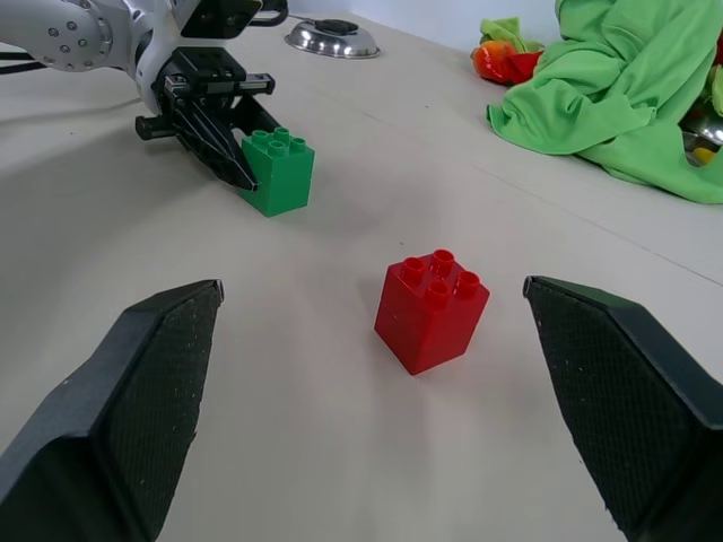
(1) If a pointer moved straight across the picture from right to left, would it pass the green cube located at (279, 158) before the red cube located at (433, 304)? Answer in JSON.
Solution: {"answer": "no"}
(2) Which side of the red cube located at (433, 304), left or right in the camera view, faces away from the green cube located at (279, 158)? Answer in JSON.
Solution: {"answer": "right"}
